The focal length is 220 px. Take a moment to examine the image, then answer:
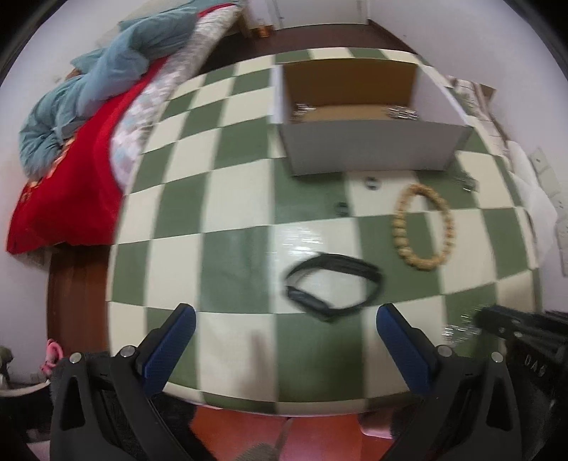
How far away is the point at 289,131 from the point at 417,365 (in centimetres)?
17.0

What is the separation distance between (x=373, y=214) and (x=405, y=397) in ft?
0.560

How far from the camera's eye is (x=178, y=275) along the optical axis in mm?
204

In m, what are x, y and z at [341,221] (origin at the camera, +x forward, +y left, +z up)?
(0.190, -0.050, 0.017)

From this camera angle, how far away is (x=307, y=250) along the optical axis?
18.8 centimetres

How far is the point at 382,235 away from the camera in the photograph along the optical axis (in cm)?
17.9

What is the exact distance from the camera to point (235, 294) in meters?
0.187

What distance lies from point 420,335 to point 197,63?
0.831 m

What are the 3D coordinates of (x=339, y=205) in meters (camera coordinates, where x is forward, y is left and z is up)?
(0.195, -0.050, 0.032)

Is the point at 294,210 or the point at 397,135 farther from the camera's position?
the point at 294,210

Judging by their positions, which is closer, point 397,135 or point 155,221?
point 397,135

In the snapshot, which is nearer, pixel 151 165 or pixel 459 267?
pixel 459 267

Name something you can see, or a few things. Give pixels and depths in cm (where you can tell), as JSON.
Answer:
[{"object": "open white box", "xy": [369, 149], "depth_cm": 17.1}, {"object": "black band", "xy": [334, 284]}, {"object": "red cover", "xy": [71, 184]}]

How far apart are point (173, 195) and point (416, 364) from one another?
0.918 ft

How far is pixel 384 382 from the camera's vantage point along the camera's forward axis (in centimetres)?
13.9

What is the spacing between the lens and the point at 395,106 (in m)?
0.223

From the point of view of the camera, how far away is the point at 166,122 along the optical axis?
0.307 m

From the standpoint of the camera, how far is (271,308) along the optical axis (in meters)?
0.177
